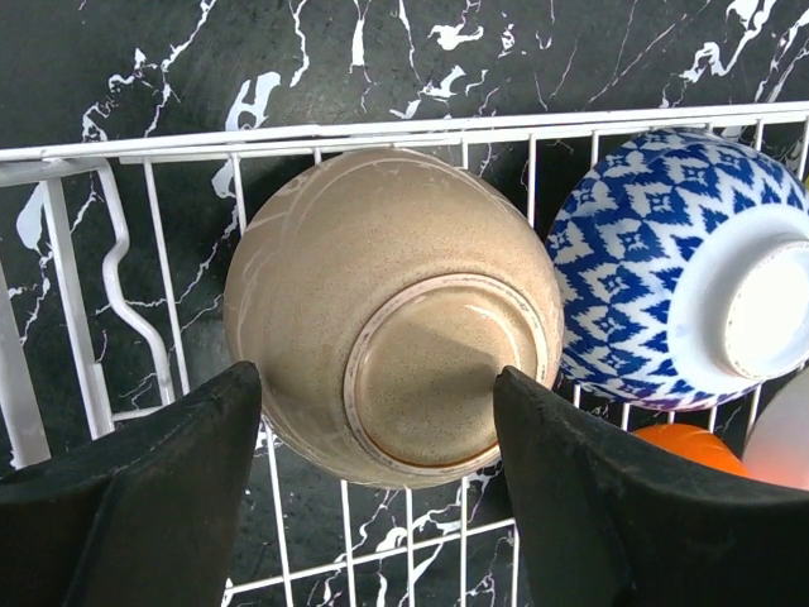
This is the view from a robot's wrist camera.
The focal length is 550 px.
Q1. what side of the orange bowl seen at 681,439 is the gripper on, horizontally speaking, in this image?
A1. left

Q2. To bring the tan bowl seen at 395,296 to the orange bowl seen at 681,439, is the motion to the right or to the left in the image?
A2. right

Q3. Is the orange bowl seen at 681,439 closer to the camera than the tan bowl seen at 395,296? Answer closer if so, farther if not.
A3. farther

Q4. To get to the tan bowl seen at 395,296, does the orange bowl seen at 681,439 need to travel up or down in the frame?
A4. up

